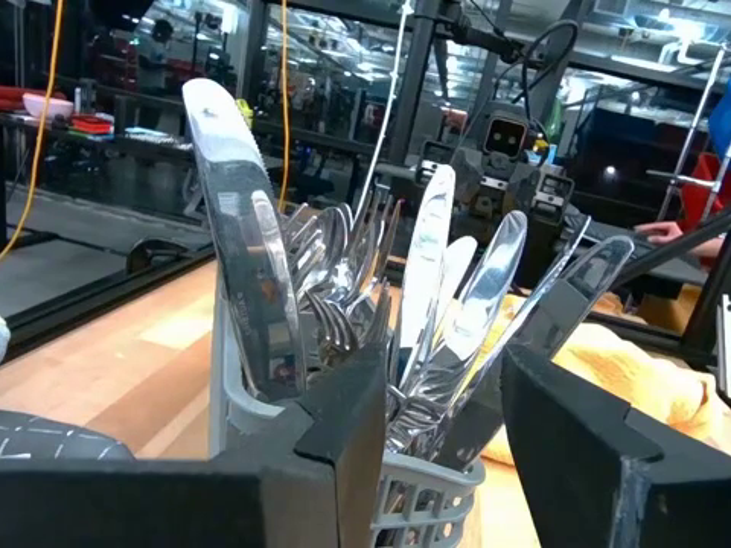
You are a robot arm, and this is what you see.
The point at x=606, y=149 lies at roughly 3323 mm from the camera.
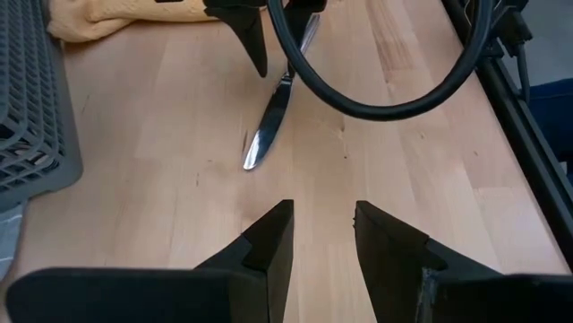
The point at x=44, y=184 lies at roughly 230 mm from the camera.
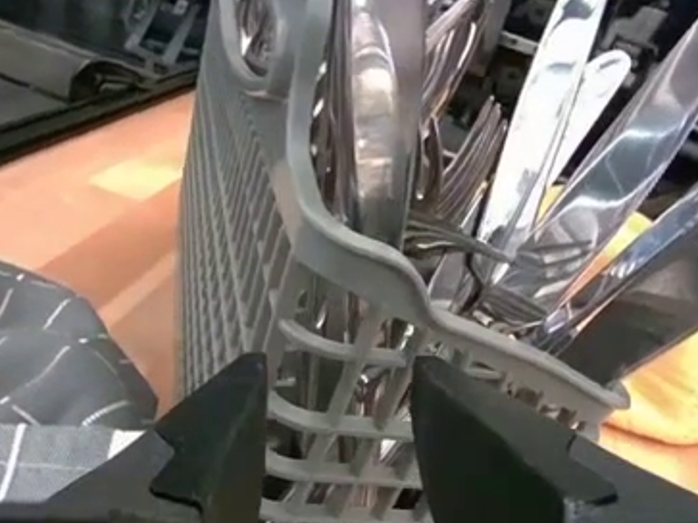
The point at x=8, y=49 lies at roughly 3416 mm from the camera.
